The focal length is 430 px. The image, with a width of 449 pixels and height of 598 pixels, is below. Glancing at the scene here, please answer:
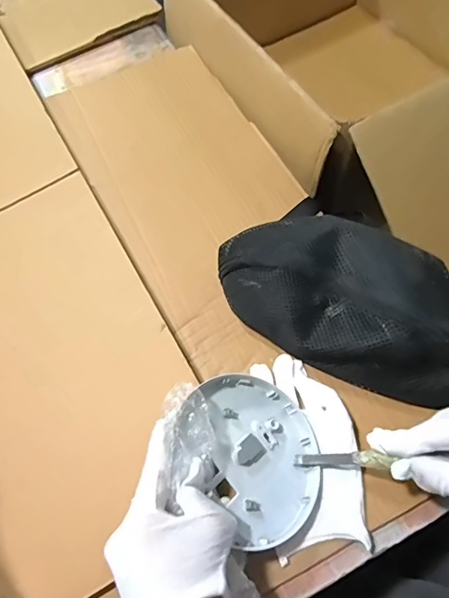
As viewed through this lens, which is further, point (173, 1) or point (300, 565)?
point (173, 1)

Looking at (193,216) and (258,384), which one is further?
(193,216)

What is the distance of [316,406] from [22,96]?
1.835 ft

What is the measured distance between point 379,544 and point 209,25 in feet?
2.147

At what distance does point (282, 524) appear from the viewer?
13.72 inches

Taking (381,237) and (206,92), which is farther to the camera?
(206,92)

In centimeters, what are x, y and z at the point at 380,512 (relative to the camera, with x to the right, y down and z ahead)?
(13.3, 18.2, 36.3)

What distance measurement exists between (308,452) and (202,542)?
0.137 meters

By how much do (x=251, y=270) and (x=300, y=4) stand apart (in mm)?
765

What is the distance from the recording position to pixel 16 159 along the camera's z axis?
56.9 cm

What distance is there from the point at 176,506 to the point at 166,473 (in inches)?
0.94

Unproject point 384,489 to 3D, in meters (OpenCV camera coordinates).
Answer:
(0.138, 0.165, 0.368)

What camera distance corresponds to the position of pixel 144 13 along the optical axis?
720mm

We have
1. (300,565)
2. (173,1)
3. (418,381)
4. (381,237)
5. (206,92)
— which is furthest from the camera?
(173,1)

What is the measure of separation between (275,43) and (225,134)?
552mm

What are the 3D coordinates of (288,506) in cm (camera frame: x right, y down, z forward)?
(5.4, 17.4, 35.8)

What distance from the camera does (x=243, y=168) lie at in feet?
1.808

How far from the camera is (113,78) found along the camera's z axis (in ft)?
2.136

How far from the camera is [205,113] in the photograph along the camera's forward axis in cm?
59.9

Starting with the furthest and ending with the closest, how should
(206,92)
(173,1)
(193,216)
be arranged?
(173,1)
(206,92)
(193,216)

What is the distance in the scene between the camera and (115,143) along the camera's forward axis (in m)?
0.593

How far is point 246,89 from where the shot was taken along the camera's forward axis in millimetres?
589

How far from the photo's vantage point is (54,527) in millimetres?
386
